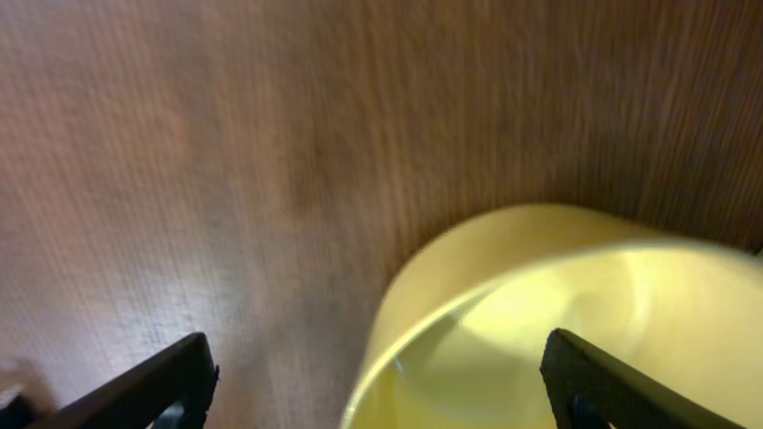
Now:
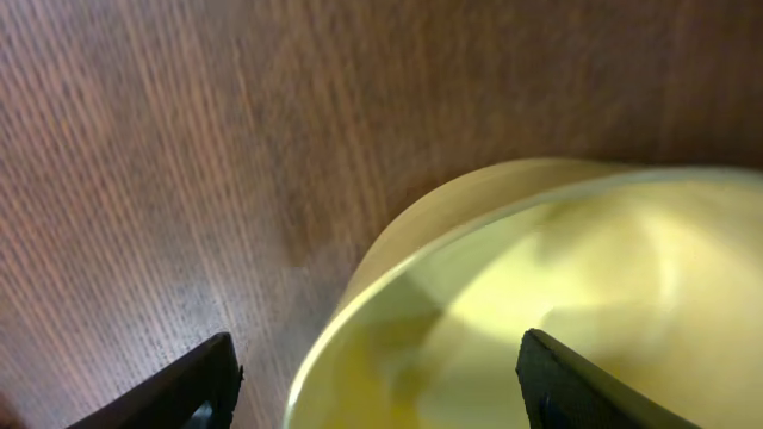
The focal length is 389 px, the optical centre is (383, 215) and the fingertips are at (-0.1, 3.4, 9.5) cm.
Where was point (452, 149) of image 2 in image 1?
[478, 191]
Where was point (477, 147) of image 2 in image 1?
[498, 190]
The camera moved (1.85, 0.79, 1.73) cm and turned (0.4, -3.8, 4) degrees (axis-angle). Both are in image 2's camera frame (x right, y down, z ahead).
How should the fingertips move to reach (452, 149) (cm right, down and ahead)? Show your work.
In image 1: (478, 191)
Lens distortion: small
Corrected for the turn = (478, 191) rotated by (-0.4, 3.8, -4) degrees = (504, 186)
Shift in x = 504 - 452 = 52 px
Pixels from centre = 504 - 383 = 121 px
Depth = (focal length * move right - pixels from centre * move ahead) / shift = (389 * 1.85 - 121 * 1.73) / 52 = (719.65 - 209.33) / 52 = 510.32 / 52 = 9.8 cm
Right of the camera = (x - centre x) * depth / focal length = (452 - 383) * 9.8 / 389 = 1.7 cm
Down from the camera = (y - centre y) * depth / focal length = (149 - 215) * 9.8 / 389 = -1.7 cm
From the fingertips = (right, down, depth) - fingertips = (1.7, -1.7, 9.8) - (-0.1, 3.4, 9.5) = (1.8, -5.1, 0.3) cm
If I closed now, would that point be between the fingertips? no
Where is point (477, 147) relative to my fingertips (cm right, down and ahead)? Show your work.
In image 1: (498, 190)
Lens distortion: small
Corrected for the turn = (498, 190) rotated by (-0.4, 3.8, -4) degrees = (525, 183)
Shift in x = 525 - 477 = 48 px
Pixels from centre = 525 - 383 = 142 px
Depth = (focal length * move right - pixels from centre * move ahead) / shift = (389 * 1.85 - 142 * 1.73) / 48 = (719.65 - 245.66) / 48 = 473.99 / 48 = 9.9 cm
Right of the camera = (x - centre x) * depth / focal length = (477 - 383) * 9.9 / 389 = 2.4 cm
Down from the camera = (y - centre y) * depth / focal length = (147 - 215) * 9.9 / 389 = -1.7 cm
From the fingertips = (right, down, depth) - fingertips = (2.4, -1.7, 9.9) - (-0.1, 3.4, 9.5) = (2.5, -5.1, 0.4) cm
If I closed now, would that point be between the fingertips? no
